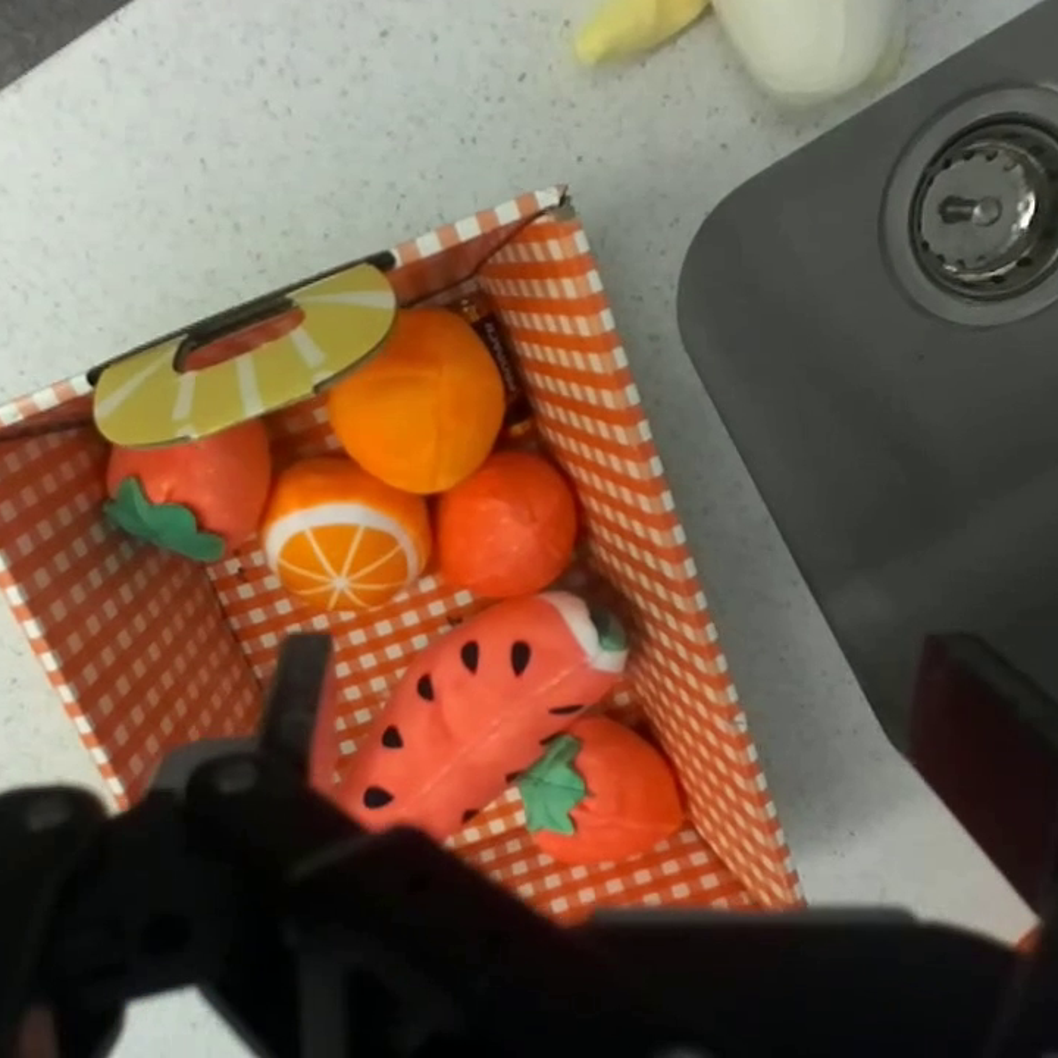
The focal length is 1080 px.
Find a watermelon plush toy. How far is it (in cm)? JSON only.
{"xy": [495, 688], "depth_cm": 35.6}
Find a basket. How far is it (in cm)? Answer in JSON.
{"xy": [155, 629], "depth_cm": 34.9}
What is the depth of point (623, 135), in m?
0.359
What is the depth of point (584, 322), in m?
0.281
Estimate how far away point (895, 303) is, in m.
0.382
